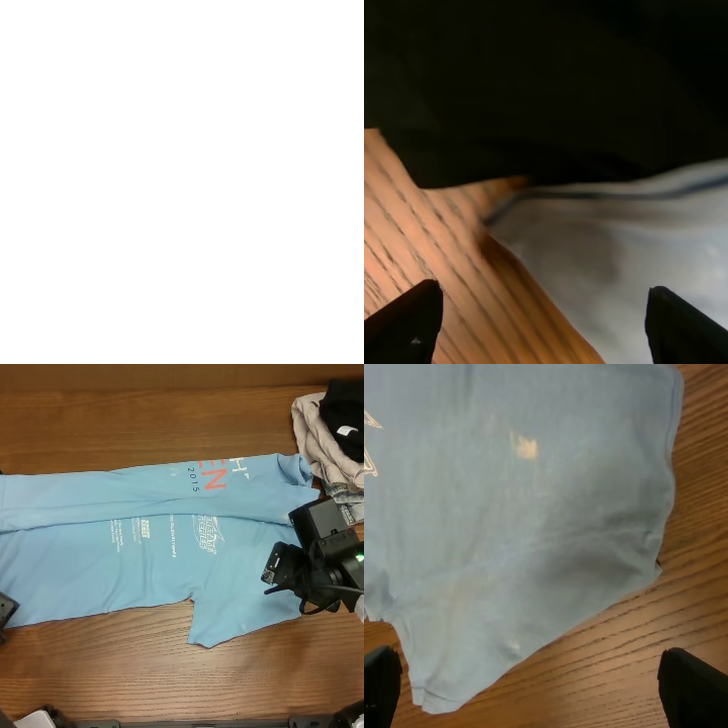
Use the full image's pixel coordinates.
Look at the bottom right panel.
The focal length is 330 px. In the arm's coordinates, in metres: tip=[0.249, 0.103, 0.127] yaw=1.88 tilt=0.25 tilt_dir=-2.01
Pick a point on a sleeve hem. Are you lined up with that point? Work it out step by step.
Sleeve hem: pixel (440, 701)
Spot straight below the gripper: (565, 546)
Offset right in the image ≈ -0.100 m
Offset up in the image ≈ -0.141 m
Image right, in the arm's axes = (cos(yaw), sin(yaw)) = (cos(1.88), sin(1.88)) = (-0.304, 0.953)
Image up, in the arm's axes = (-sin(yaw), cos(yaw)) = (-0.953, -0.304)
Move = offset right · image right + offset up · image up = -0.100 · (-0.304, 0.953) + (-0.141) · (-0.953, -0.304) = (0.165, -0.052) m
Goal = tip + move = (0.249, 0.103) + (0.165, -0.052) = (0.414, 0.051) m
Length of the move = √(0.165² + (-0.052)²) = 0.173 m
Lined up (within 0.02 m)? 0.173 ≥ 0.02, so no
